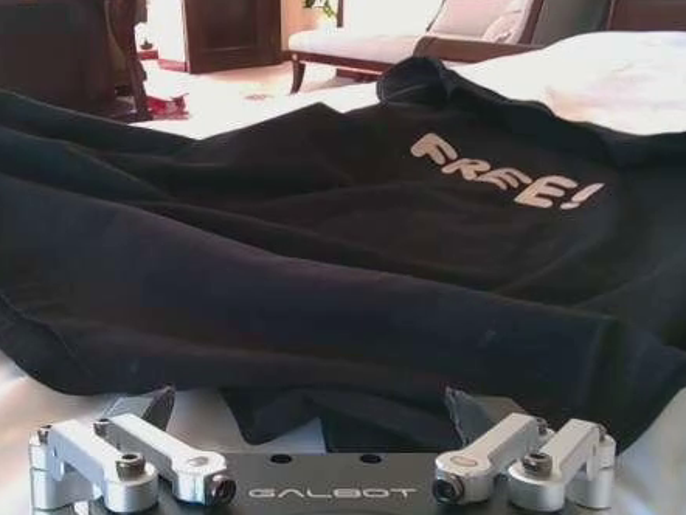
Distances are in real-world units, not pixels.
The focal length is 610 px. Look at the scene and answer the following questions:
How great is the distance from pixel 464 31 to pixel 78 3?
2199 mm

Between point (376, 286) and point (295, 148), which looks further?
point (295, 148)

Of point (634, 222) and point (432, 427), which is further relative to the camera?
point (634, 222)

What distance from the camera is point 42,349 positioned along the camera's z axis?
0.878ft

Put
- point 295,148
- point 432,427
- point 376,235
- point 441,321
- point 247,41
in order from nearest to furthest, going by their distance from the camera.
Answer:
point 432,427 → point 441,321 → point 376,235 → point 295,148 → point 247,41

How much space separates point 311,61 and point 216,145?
3680mm

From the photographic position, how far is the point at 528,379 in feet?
0.886

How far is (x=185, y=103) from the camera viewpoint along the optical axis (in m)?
3.838

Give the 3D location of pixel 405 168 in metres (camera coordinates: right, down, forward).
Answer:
(0.054, -0.079, 0.549)

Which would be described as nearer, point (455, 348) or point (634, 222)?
point (455, 348)

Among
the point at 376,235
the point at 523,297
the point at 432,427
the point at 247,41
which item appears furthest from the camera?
the point at 247,41

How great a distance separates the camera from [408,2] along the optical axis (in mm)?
4131

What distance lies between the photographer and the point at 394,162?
54.7 centimetres

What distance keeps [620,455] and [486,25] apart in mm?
3757

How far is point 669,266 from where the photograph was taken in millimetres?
367

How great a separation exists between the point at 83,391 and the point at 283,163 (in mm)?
251

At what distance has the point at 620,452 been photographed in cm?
25.2

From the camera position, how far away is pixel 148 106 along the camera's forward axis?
344.3 cm

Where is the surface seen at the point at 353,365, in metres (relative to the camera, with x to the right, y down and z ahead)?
(0.004, 0.048, 0.274)

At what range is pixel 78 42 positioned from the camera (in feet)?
10.461

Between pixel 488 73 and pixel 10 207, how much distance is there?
33.46 inches

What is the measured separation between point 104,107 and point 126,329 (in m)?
3.491

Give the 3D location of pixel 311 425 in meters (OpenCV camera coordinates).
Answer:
(-0.014, 0.074, 0.267)
